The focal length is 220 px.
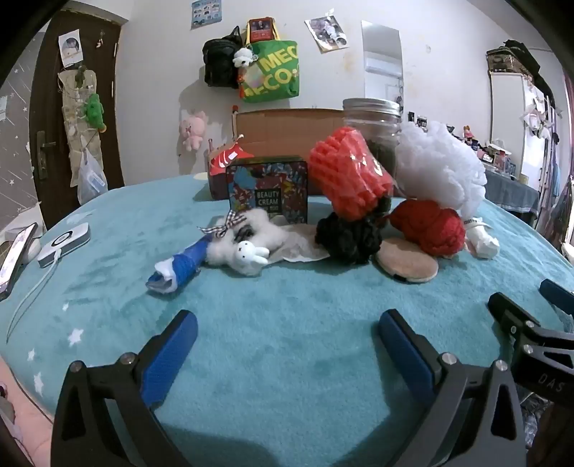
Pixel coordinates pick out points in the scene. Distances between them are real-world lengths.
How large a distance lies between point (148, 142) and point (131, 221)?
1.38 metres

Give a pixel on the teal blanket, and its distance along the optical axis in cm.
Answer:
(287, 305), 12.4 cm

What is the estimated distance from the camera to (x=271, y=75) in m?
0.88

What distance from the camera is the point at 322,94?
1.10 m

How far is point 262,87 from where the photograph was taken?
0.92m

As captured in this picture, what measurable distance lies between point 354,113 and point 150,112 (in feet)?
5.11

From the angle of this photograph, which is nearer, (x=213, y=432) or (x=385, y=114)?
(x=213, y=432)

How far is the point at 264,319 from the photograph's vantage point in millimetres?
115

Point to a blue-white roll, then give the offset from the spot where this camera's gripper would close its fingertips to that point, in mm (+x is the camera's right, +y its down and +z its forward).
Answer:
(178,271), offset (-66, -22, -9)

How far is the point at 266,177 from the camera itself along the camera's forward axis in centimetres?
17.4

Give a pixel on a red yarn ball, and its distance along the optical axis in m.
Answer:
(430, 226), 0.142 m

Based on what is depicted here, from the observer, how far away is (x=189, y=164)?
1285 millimetres

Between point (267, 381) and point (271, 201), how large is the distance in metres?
0.14

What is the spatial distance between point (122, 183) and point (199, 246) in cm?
168.8

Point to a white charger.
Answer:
(64, 244)

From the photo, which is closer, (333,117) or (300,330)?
(300,330)

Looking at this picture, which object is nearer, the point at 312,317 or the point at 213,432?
the point at 213,432

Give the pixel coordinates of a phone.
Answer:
(14, 255)

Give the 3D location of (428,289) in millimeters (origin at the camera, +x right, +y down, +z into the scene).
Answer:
(97, 28, 128)

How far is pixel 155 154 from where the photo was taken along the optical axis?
122.1 centimetres

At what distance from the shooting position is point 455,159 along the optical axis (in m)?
0.12

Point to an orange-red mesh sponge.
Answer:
[348,176]

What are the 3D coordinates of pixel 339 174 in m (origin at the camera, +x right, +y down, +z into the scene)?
(0.034, -0.048, 0.134)
